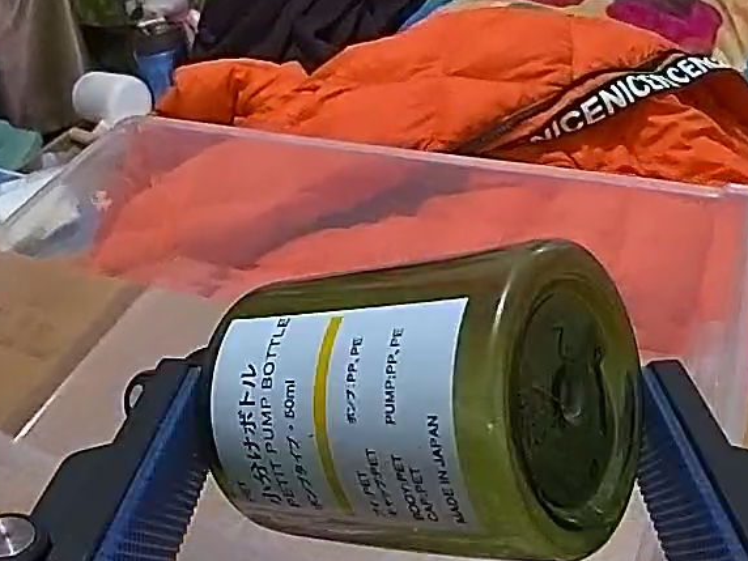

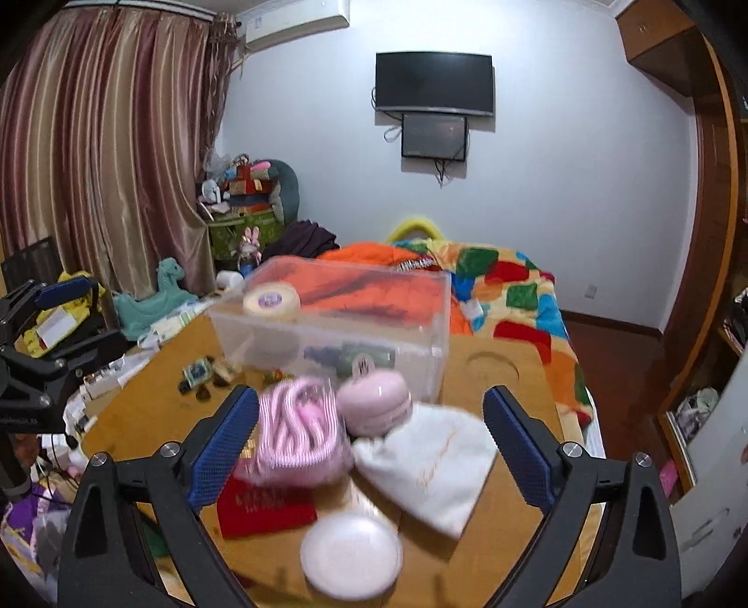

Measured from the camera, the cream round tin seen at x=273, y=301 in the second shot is 31.8 cm away.
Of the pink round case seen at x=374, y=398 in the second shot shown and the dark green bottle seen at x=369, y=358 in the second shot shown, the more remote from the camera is the dark green bottle.
